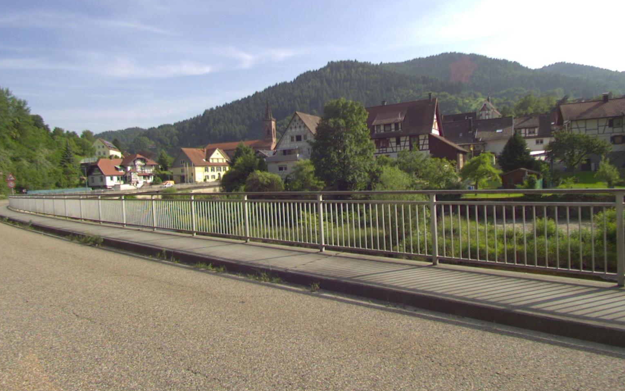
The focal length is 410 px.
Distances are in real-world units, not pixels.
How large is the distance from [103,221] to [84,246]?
399 cm

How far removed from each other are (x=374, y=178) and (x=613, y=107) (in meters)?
38.1

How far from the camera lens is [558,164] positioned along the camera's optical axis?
5576cm

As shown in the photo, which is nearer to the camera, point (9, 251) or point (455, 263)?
point (9, 251)

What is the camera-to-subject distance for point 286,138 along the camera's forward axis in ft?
247

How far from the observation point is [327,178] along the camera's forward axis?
48.4 meters

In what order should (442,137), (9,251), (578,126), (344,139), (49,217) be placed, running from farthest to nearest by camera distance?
(442,137), (578,126), (344,139), (49,217), (9,251)

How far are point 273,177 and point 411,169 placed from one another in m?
19.8

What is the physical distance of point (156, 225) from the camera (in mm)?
13098

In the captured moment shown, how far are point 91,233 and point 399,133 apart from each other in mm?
58258

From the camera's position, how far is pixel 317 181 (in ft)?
157

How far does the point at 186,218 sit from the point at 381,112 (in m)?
63.6

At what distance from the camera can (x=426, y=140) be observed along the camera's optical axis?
64.9 m

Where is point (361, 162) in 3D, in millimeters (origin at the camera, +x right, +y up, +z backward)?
(5794, 3795, -48269)

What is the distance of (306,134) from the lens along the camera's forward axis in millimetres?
73473

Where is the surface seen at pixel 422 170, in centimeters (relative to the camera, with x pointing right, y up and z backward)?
(1492, 328, -5598)

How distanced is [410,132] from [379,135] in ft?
16.9

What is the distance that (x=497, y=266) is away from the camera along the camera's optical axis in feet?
94.6

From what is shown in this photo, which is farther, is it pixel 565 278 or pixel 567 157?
pixel 567 157

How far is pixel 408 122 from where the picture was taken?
67893mm

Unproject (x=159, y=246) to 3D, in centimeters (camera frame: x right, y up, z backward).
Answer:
(-388, -124, -1024)

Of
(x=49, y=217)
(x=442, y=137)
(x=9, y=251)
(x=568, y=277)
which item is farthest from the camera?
(x=442, y=137)

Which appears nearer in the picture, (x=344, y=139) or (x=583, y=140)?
(x=344, y=139)
